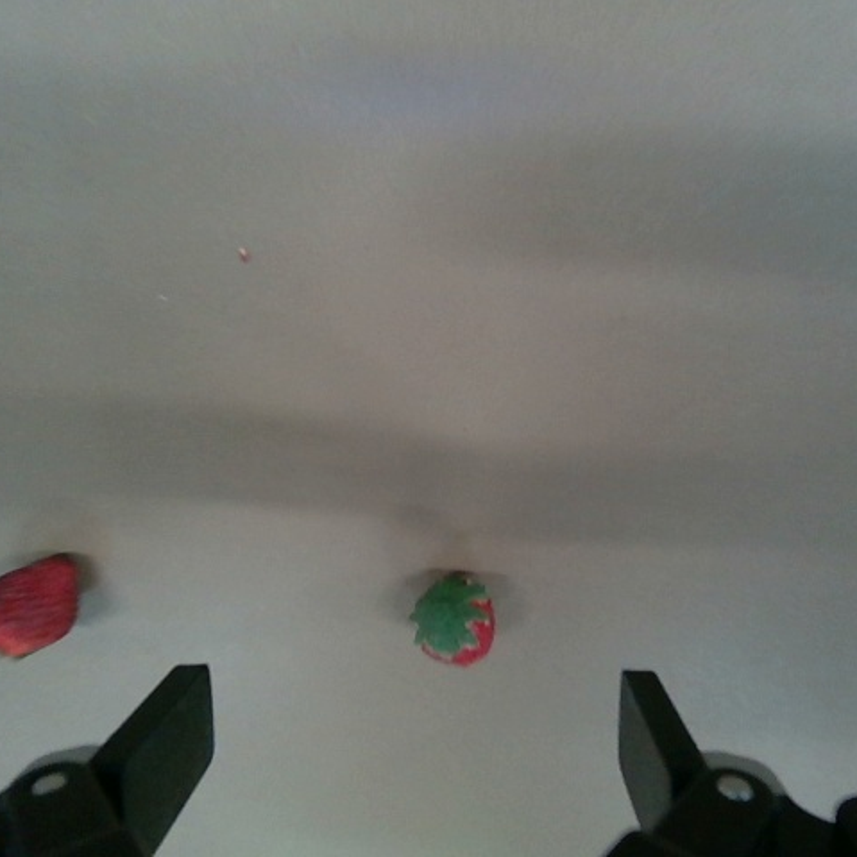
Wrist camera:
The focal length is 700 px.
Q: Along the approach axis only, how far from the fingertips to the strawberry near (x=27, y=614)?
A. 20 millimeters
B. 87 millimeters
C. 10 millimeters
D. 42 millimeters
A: B
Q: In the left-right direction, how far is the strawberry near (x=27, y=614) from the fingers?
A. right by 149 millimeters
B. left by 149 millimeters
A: B
